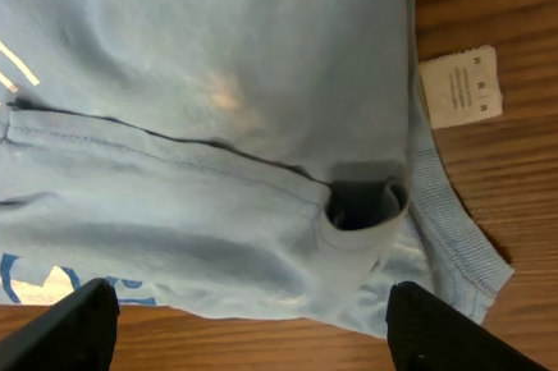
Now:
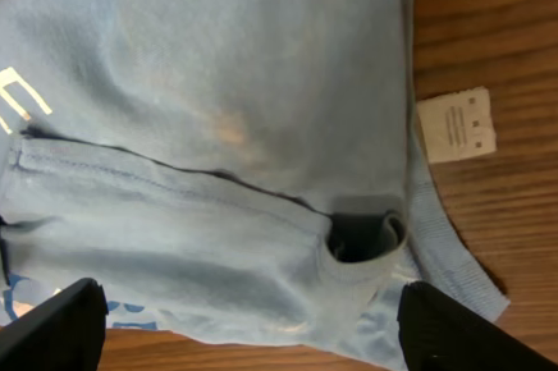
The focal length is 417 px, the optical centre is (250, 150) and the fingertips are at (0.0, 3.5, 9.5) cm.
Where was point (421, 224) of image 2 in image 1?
[423, 192]
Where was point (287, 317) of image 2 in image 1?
[286, 290]
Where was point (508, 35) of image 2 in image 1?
out of view
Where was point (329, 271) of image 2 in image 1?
[329, 241]
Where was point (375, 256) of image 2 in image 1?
[376, 224]
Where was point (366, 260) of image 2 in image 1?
[367, 228]
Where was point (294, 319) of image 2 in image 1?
[294, 291]
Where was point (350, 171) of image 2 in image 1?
[349, 137]
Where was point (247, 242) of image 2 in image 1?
[245, 213]
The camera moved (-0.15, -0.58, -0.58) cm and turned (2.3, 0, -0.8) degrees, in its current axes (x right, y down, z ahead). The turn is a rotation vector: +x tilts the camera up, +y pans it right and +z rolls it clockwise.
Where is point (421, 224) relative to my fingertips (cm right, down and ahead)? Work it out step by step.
In image 1: (423, 192)
Lens distortion: small
With the camera's turn undone = (423, 192) rotated by (-2.3, 0, 0.8) degrees = (423, 211)
Shift in y = 211 - 224 = -13 px
Pixels from centre = 211 - 150 = 61 px
Depth = (focal length * move down - pixels from centre * move ahead) / shift = (417 * (-0.58) - 61 * (-0.58)) / (-13) = (-241.86 - (-35.38)) / (-13) = -206.48 / (-13) = 15.9 cm
Right of the camera = (x - centre x) * depth / focal length = (421 - 250) * 15.9 / 417 = 6.5 cm
Down from the camera = (y - centre y) * depth / focal length = (224 - 150) * 15.9 / 417 = 2.8 cm
From the fingertips = (right, down, depth) - fingertips = (6.5, 2.8, 15.9) - (0.0, 3.5, 9.5) = (6.5, -0.7, 6.4) cm
Would closing now pinch that exact spot? no
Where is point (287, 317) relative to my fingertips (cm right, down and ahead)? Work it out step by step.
In image 1: (286, 290)
Lens distortion: small
With the camera's turn undone = (286, 290) rotated by (-2.3, 0, 0.8) degrees = (284, 309)
Shift in y = 309 - 317 = -8 px, too small to triangulate
Estimated depth ~ 18.7 cm
Right of the camera = (x - centre x) * depth / focal length = (287 - 250) * 18.7 / 417 = 1.7 cm
Down from the camera = (y - centre y) * depth / focal length = (317 - 150) * 18.7 / 417 = 7.5 cm
From the fingertips = (right, down, depth) - fingertips = (1.7, 7.5, 18.7) - (0.0, 3.5, 9.5) = (1.7, 4.0, 9.2) cm
Would closing now pinch that exact spot? no
